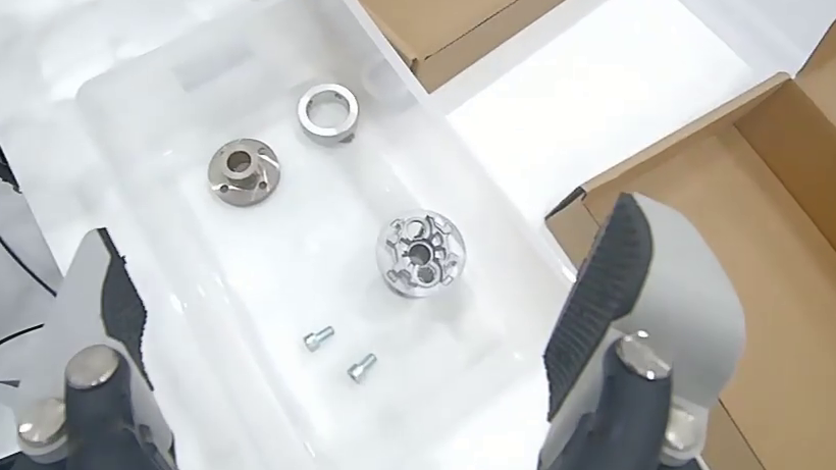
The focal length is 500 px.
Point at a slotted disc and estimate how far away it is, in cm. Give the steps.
Location: (419, 254)
Edges: (380, 272), (460, 232)
Size in the image = √((460 - 380)² + (272 - 232)²) = 89 px
Real size ≈ 6.1 cm
Distance = focal length · real size / size in the image = 500 · 6.1 / 89 = 34.3 cm
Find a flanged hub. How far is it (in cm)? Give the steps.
Location: (243, 172)
Edges: (218, 199), (269, 147)
Size in the image = √((269 - 218)² + (199 - 147)²) = 73 px
Real size ≈ 5.5 cm
Distance = focal length · real size / size in the image = 500 · 5.5 / 73 = 37.7 cm
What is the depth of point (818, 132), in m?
0.350
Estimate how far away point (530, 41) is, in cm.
44.5
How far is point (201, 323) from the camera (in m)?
0.352
